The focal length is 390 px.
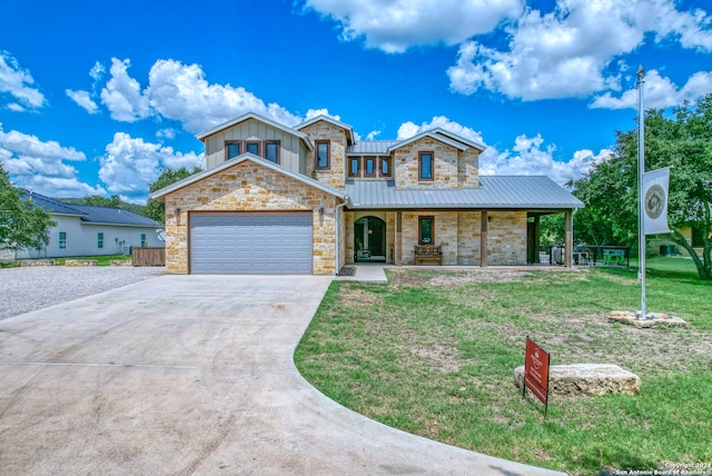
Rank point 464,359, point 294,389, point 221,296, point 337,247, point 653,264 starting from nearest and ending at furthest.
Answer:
point 294,389
point 464,359
point 221,296
point 337,247
point 653,264

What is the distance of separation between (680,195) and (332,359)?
51.2ft

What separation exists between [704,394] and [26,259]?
32594 millimetres

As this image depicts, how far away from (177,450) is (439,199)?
1627cm

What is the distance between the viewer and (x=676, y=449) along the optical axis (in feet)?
10.6

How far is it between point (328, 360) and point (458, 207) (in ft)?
44.1

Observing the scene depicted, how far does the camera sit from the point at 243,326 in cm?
730

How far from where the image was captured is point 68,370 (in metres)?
4.93

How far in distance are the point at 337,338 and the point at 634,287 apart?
11.4 meters

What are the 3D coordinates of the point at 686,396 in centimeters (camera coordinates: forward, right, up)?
(427, 359, -172)

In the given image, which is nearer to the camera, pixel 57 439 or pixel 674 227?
pixel 57 439

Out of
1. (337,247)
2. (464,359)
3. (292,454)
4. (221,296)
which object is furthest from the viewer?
(337,247)

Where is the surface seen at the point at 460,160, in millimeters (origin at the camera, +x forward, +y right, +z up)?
(20250, 5356, 3981)

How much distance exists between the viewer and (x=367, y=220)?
22.2 metres

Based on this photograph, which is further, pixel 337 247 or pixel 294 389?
pixel 337 247

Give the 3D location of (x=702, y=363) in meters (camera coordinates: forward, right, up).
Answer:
(5.46, 4.81, -1.74)

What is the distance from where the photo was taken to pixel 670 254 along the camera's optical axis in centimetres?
3319

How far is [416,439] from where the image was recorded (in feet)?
11.1

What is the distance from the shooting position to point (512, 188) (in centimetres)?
1969

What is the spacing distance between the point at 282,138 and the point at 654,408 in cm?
1641

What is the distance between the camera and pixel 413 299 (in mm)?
10188

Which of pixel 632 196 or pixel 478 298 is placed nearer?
pixel 478 298

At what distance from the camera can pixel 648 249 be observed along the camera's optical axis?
1308 inches
